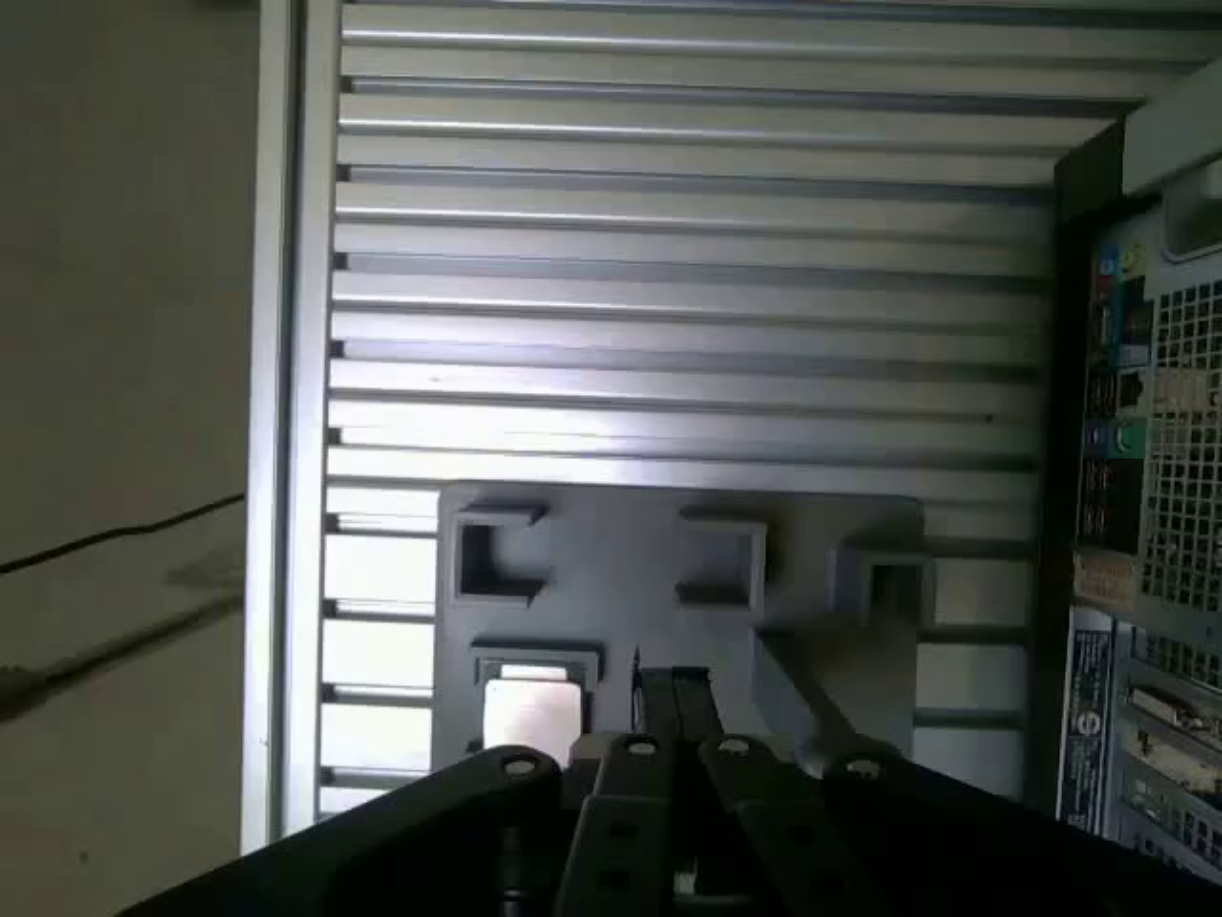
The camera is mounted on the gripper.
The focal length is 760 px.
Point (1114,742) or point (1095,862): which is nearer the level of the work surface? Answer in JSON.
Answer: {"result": "point (1114,742)"}
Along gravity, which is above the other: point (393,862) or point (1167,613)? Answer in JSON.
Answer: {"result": "point (393,862)"}
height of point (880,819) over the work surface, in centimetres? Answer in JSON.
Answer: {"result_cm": 23.8}
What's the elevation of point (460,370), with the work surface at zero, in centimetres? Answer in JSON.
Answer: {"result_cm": 0.0}
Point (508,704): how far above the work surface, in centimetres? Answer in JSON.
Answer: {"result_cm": 2.2}
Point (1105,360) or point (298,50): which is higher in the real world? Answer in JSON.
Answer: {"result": "point (1105,360)"}
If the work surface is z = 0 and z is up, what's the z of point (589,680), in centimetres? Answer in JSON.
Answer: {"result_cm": 1.8}
